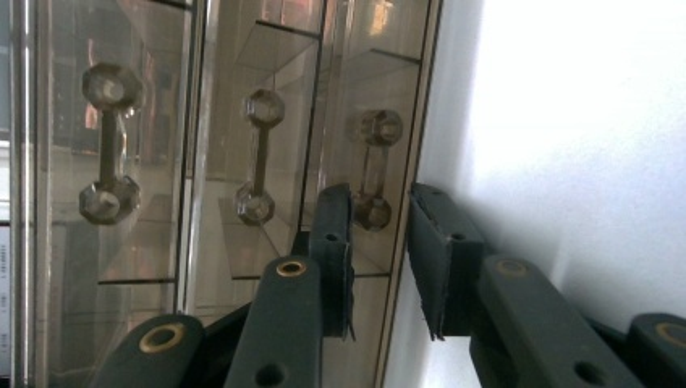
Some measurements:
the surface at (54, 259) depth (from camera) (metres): 0.07
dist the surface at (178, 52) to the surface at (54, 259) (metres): 0.05
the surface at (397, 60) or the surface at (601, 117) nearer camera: surface at (601, 117)
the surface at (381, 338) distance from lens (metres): 0.11
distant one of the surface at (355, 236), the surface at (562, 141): surface at (355, 236)
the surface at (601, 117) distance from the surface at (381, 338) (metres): 0.09
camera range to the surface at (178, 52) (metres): 0.08
